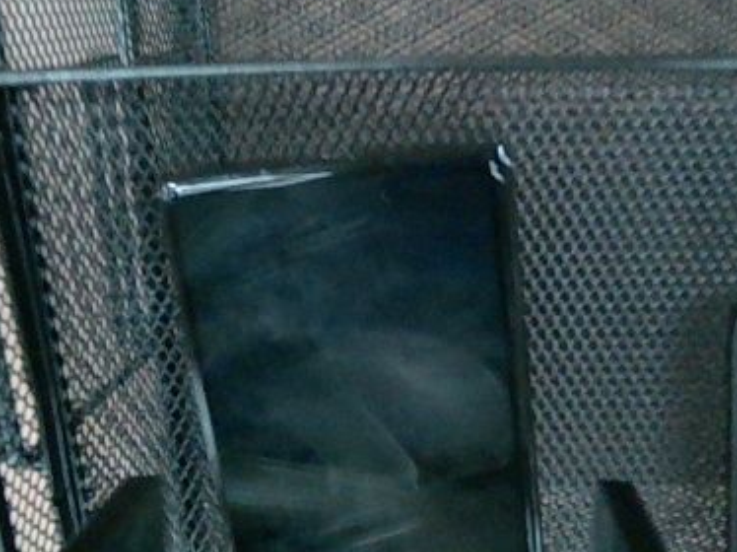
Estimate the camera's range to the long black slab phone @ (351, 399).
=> Close to 16.7 centimetres.
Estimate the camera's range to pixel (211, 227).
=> Close to 15.6 centimetres.
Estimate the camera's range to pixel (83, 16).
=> Close to 19.3 centimetres.
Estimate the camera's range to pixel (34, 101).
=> Close to 16.7 centimetres.
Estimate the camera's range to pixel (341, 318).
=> Close to 16.1 centimetres.
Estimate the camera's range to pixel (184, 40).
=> Close to 26.3 centimetres.
